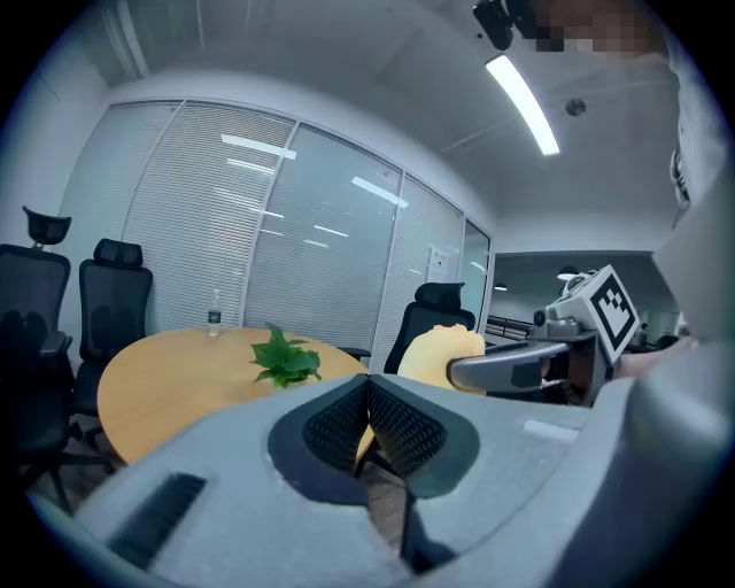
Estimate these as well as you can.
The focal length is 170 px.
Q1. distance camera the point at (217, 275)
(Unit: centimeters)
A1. roughly 93.7 cm

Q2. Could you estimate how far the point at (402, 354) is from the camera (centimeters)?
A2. roughly 104.2 cm

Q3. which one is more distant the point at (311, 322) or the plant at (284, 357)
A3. the point at (311, 322)

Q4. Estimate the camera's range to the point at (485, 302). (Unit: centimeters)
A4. roughly 253.9 cm

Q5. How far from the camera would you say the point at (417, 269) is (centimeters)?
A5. roughly 174.2 cm

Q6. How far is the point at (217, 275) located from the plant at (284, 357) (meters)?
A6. roughly 0.996 m

